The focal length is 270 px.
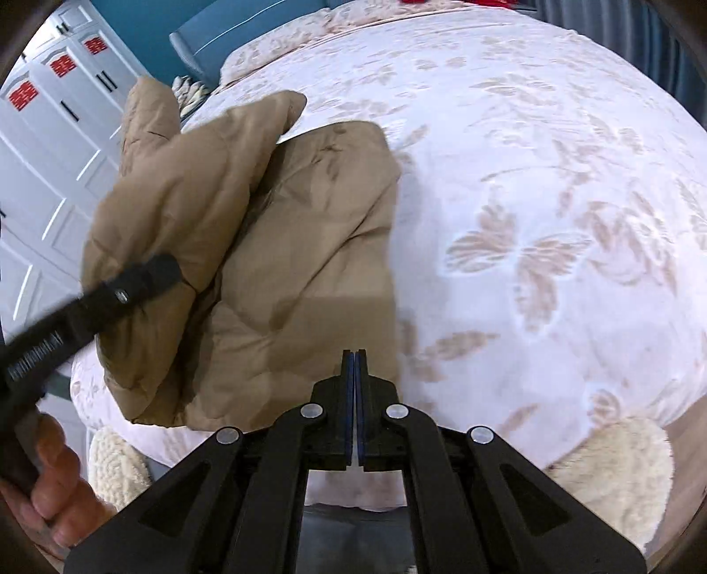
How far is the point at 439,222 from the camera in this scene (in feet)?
0.721

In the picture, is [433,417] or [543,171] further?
[543,171]

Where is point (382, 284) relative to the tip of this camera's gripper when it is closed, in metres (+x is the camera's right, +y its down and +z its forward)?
(0.015, -0.038, 0.027)

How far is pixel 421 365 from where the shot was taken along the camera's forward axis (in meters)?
0.172

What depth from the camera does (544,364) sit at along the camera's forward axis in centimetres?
13.8

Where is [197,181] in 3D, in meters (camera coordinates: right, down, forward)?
(-0.081, -0.054, 0.117)

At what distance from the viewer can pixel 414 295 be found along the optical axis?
0.198 m

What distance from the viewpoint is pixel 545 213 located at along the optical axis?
18.1cm

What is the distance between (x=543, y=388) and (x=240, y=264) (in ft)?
0.668

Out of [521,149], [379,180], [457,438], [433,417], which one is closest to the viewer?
[457,438]

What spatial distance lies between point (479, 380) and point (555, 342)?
5.9 cm

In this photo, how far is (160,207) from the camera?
0.344 ft

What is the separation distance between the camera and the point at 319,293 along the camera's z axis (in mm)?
151

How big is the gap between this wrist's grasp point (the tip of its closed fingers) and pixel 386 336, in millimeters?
30

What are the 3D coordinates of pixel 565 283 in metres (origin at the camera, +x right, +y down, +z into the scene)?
(0.151, -0.002, 0.152)

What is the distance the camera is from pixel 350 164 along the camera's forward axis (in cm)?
18.1

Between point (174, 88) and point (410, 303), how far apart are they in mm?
2213

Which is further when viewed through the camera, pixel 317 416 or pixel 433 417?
pixel 433 417

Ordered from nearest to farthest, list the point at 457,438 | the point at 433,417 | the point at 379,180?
the point at 457,438
the point at 433,417
the point at 379,180

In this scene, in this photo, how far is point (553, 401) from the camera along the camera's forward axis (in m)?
0.125

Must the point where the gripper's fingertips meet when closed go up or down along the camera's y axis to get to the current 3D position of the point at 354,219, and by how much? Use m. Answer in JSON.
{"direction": "up", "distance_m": 0.078}

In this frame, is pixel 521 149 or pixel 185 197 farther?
pixel 521 149

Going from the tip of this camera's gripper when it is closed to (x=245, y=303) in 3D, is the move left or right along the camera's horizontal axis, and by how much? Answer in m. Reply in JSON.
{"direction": "left", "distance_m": 0.064}

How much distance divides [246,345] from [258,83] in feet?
3.476

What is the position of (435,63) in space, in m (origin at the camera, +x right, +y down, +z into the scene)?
(0.162, -0.440, 0.385)

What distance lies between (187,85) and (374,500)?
7.350ft

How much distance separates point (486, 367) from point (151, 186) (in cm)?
21.8
